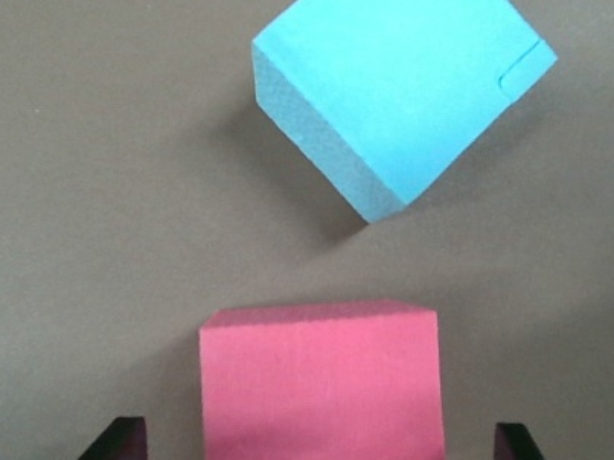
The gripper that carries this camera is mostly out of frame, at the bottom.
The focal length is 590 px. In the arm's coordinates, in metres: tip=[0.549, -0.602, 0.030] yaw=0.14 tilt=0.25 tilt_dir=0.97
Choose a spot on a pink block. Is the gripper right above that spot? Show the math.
Pink block: at (320, 393)
Spot straight below the gripper: (321, 452)
Error right in the image: about -0.002 m
Error up in the image: about 0.021 m
Image right, in the arm's axes = (cos(yaw), sin(yaw)) = (cos(0.14), sin(0.14)) = (0.990, 0.140)
Image up, in the arm's axes = (-sin(yaw), cos(yaw)) = (-0.140, 0.990)
Move = error right * image right + error up * image up = -0.002 * (0.990, 0.140) + 0.021 * (-0.140, 0.990) = (-0.005, 0.021) m
Goal = tip + move = (0.549, -0.602) + (-0.005, 0.021) = (0.544, -0.581) m
Length of the move = sqrt((-0.005)^2 + 0.021^2) = 0.022 m
Lined up (within 0.02 m)? 0.022 >= 0.02, so no
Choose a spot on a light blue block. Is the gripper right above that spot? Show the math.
Light blue block: at (395, 61)
Spot straight below the gripper: (321, 452)
Error right in the image: about 0.019 m
Error up in the image: about 0.103 m
Image right, in the arm's axes = (cos(yaw), sin(yaw)) = (cos(0.14), sin(0.14)) = (0.990, 0.140)
Image up, in the arm's axes = (-sin(yaw), cos(yaw)) = (-0.140, 0.990)
Move = error right * image right + error up * image up = 0.019 * (0.990, 0.140) + 0.103 * (-0.140, 0.990) = (0.004, 0.105) m
Goal = tip + move = (0.549, -0.602) + (0.004, 0.105) = (0.553, -0.497) m
Length of the move = sqrt(0.004^2 + 0.105^2) = 0.105 m
Lined up (within 0.02 m)? 0.105 >= 0.02, so no
